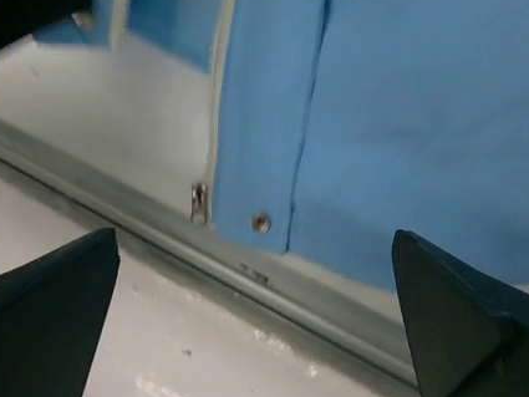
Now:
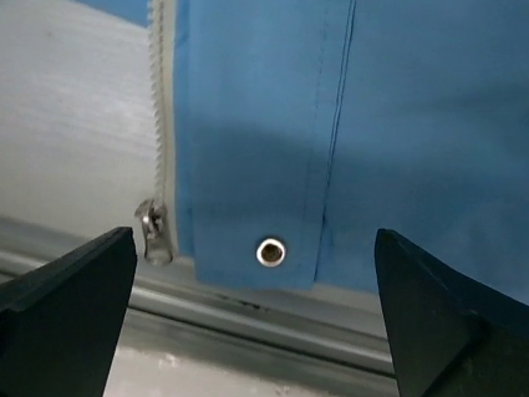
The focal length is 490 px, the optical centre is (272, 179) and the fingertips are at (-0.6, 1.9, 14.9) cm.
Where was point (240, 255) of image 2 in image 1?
[242, 224]
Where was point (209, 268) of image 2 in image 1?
[224, 231]
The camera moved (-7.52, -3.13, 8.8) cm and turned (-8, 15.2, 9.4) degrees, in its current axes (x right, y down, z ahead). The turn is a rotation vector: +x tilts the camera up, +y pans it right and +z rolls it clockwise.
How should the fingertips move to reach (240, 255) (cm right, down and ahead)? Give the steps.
In image 1: (242, 224)
Lens distortion: small
Corrected for the turn = (242, 224) rotated by (8, -15.2, -9.4) degrees = (109, 171)
Parallax in x = 109 − 240 = -131 px
Pixels from centre = 109 − 272 = -163 px
Depth = (focal length × move right − pixels from centre × move ahead) ÷ parallax = (490 × (-7.52) − (-163) × 8.8) ÷ (-131) = (-3684.8 − (-1434.4)) ÷ (-131) = -2250.4 ÷ (-131) = 17.2 cm
Right of the camera = (x − centre x) × depth ÷ focal length = (240 − 272) × 17.2 ÷ 490 = -1.1 cm
Down from the camera = (y − centre y) × depth ÷ focal length = (255 − 179) × 17.2 ÷ 490 = 2.7 cm
From the fingertips = (right, down, depth) − fingertips = (-1.1, 2.7, 17.2) − (-0.6, 1.9, 14.9) = (-0.5, 0.8, 2.3) cm
Between the fingers? no
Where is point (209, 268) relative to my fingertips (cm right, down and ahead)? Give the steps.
In image 1: (224, 231)
Lens distortion: small
Corrected for the turn = (224, 231) rotated by (8, -15.2, -9.4) degrees = (91, 182)
Parallax in x = 91 − 209 = -118 px
Pixels from centre = 91 − 272 = -181 px
Depth = (focal length × move right − pixels from centre × move ahead) ÷ parallax = (490 × (-7.52) − (-181) × 8.8) ÷ (-118) = (-3684.8 − (-1592.8)) ÷ (-118) = -2092 ÷ (-118) = 17.7 cm
Right of the camera = (x − centre x) × depth ÷ focal length = (209 − 272) × 17.7 ÷ 490 = -2.3 cm
Down from the camera = (y − centre y) × depth ÷ focal length = (268 − 179) × 17.7 ÷ 490 = 3.2 cm
From the fingertips = (right, down, depth) − fingertips = (-2.3, 3.2, 17.7) − (-0.6, 1.9, 14.9) = (-1.7, 1.3, 2.8) cm
Between the fingers? no
